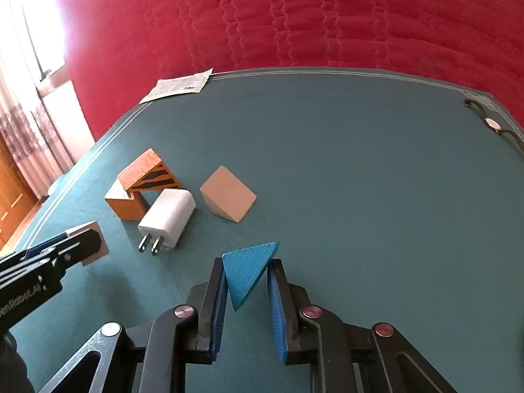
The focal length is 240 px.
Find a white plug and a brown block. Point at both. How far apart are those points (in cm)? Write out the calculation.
White plug: at (165, 220), depth ≈ 16.9 cm
Brown block: at (228, 199), depth ≈ 18.5 cm
Gap in the image plane ≈ 4.8 cm
Depth gap = 18.5 − 16.9 = 1.6 cm
Distance = √(gap in the image plane² + depth gap²) = √(4.8² + 1.6²) = 5.1 cm
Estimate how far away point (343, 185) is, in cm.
19.1
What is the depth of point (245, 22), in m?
0.391
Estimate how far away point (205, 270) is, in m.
0.162
